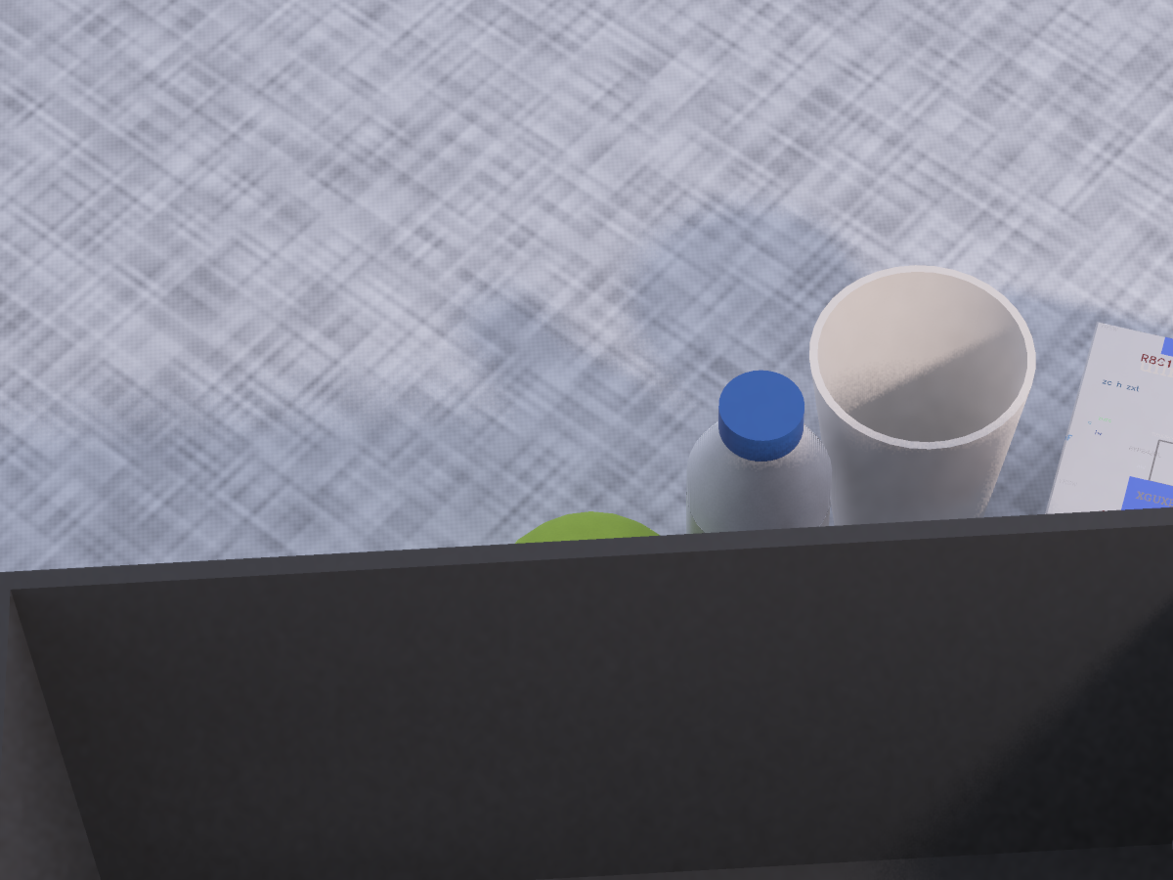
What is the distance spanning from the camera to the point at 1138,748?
1.17 meters

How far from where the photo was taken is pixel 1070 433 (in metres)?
1.26

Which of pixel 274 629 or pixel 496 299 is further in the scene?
pixel 496 299

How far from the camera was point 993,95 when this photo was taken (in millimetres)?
1436

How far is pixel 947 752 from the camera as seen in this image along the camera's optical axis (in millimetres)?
1166

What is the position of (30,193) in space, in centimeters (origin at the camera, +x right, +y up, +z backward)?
(-23.3, 10.3, -141.8)

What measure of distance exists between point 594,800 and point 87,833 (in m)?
0.18

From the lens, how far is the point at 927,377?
1.30 metres

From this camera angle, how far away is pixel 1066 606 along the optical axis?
109.0cm

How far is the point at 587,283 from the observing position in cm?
138.5

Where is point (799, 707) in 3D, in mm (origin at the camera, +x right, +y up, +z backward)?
(71, -90, -1135)

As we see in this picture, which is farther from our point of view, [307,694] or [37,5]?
[37,5]

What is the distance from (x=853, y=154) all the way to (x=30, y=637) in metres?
0.49

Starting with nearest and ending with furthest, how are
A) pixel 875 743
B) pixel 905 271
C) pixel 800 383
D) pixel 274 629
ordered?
pixel 274 629 → pixel 875 743 → pixel 905 271 → pixel 800 383

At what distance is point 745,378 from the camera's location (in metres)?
1.19

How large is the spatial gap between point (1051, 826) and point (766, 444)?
0.581 feet

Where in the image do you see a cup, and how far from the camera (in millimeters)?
[918, 388], 1302 millimeters

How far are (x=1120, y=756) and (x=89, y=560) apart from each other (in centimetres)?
40.8
